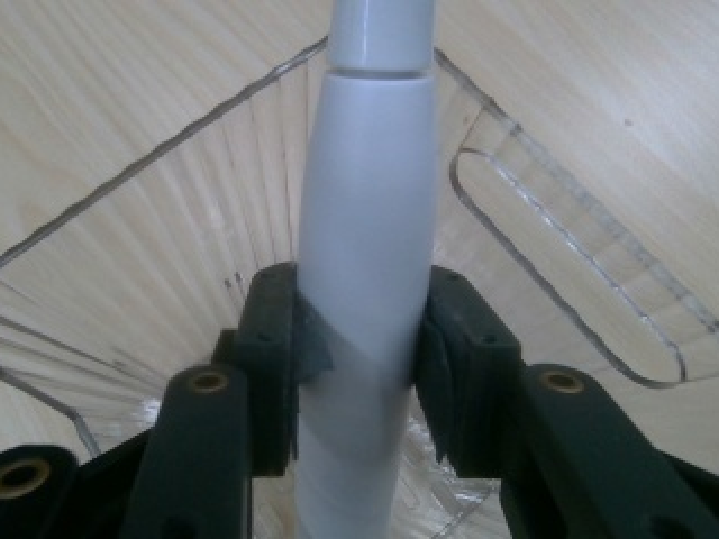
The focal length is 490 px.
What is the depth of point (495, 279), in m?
0.196
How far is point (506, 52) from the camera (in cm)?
23.6
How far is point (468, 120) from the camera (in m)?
0.221
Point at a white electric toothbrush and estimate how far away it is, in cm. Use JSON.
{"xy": [367, 212], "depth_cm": 7.9}
